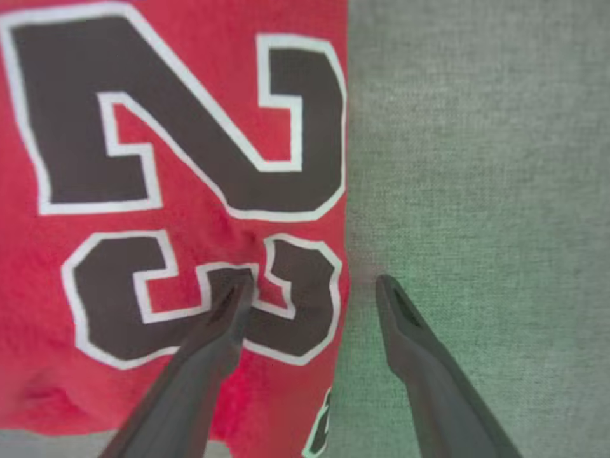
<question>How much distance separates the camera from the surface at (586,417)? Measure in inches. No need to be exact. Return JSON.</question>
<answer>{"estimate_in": 4}</answer>
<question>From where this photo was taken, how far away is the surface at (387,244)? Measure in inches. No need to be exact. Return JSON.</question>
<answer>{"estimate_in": 4}</answer>
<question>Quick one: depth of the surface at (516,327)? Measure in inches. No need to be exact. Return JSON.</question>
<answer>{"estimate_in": 4}</answer>
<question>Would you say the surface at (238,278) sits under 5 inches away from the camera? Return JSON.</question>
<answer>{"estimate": true}</answer>
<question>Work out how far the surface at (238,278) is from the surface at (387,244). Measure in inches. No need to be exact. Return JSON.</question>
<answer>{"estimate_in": 2}</answer>
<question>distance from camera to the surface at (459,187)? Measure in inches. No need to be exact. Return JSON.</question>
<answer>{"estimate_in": 4}</answer>
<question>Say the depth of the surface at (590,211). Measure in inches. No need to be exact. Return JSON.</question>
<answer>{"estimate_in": 4}</answer>
